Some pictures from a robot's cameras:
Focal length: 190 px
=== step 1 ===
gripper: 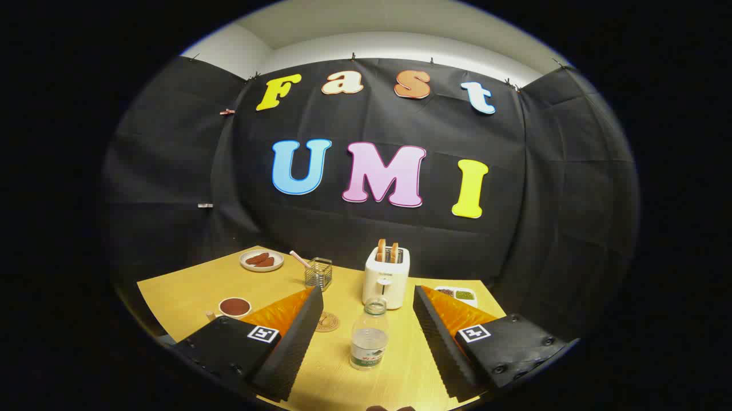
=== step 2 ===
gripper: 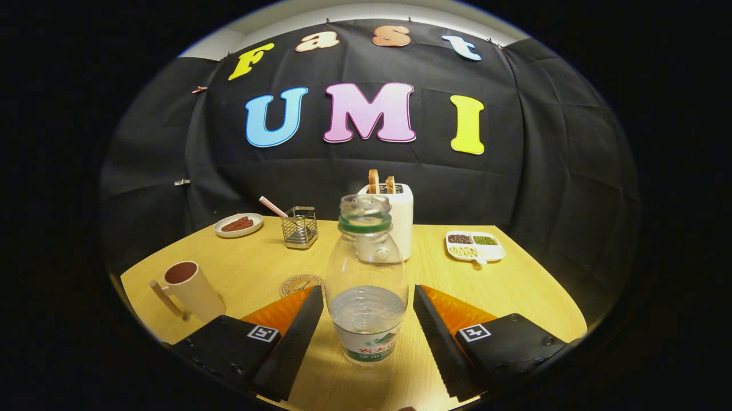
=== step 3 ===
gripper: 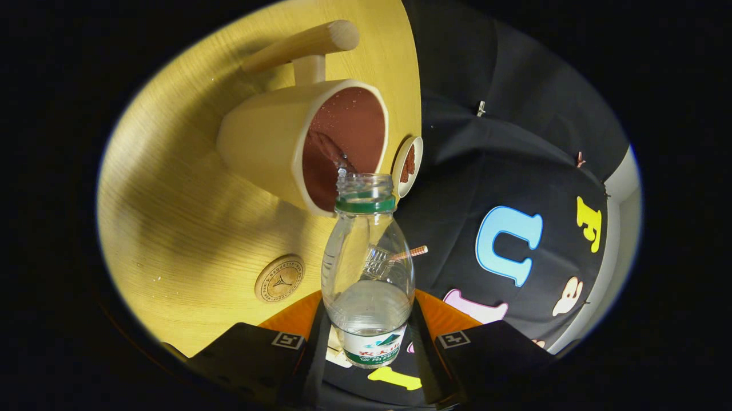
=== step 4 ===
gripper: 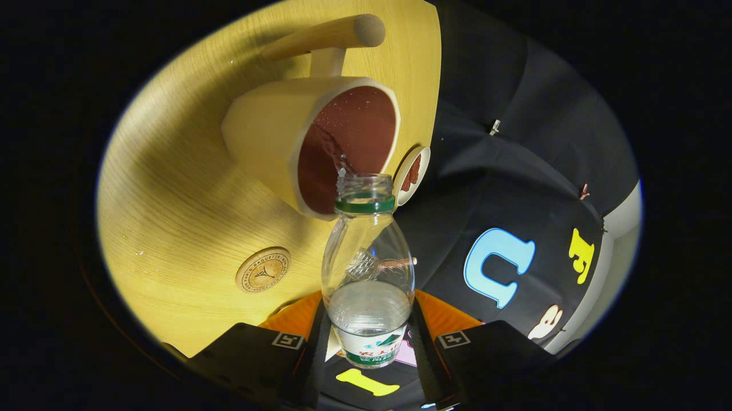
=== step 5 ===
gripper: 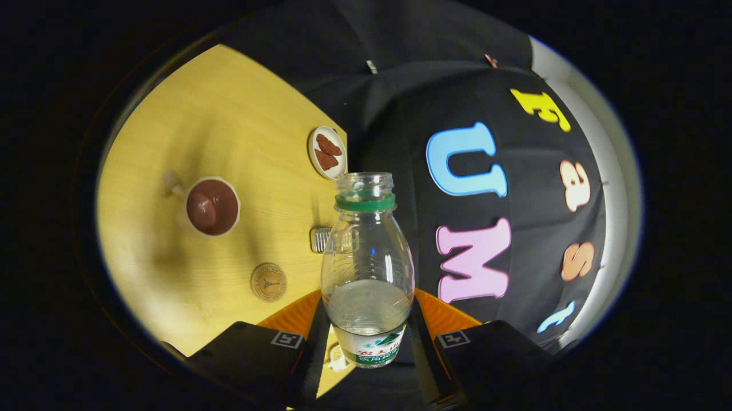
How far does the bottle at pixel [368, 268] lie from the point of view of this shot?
Approx. 9.3 cm.
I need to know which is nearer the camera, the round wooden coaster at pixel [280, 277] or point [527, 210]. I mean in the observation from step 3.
The round wooden coaster at pixel [280, 277].
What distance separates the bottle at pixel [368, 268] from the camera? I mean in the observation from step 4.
Approx. 9.3 cm.
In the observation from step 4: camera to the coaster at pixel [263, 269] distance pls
Approx. 21.9 cm.
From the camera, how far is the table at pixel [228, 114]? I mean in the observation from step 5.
Approx. 26.4 cm.
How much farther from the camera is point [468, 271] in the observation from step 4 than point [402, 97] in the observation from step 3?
22.7 cm.
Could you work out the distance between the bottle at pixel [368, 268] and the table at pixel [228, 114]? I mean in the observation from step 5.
Approx. 45.3 cm.
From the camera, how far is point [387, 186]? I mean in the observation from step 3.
Approx. 9.3 cm.
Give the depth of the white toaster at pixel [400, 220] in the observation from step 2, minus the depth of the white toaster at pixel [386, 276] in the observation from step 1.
-10.2 cm.
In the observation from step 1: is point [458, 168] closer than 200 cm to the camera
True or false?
True.
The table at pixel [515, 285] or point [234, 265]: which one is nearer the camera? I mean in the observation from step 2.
The table at pixel [515, 285].
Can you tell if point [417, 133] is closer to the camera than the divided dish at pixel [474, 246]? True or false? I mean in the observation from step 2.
False.
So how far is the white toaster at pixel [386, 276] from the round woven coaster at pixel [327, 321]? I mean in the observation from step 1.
Approx. 20.5 cm.
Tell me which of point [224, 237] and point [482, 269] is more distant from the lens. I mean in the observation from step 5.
Point [482, 269].
